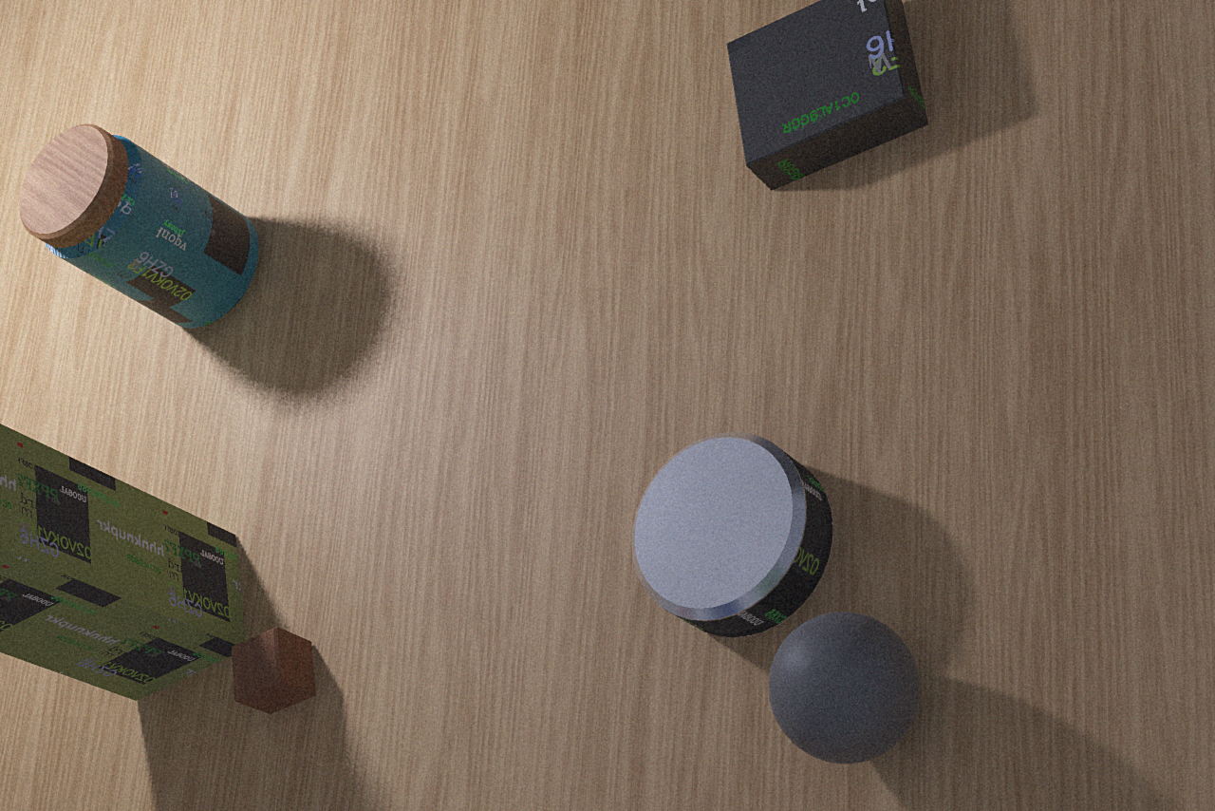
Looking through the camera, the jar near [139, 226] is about 1.057 m away.
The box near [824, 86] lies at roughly 0.929 m from the camera.
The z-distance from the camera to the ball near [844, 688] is 0.777 m.
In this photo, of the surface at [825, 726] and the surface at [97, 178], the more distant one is the surface at [97, 178].
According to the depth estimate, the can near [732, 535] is 0.856 m from the camera.
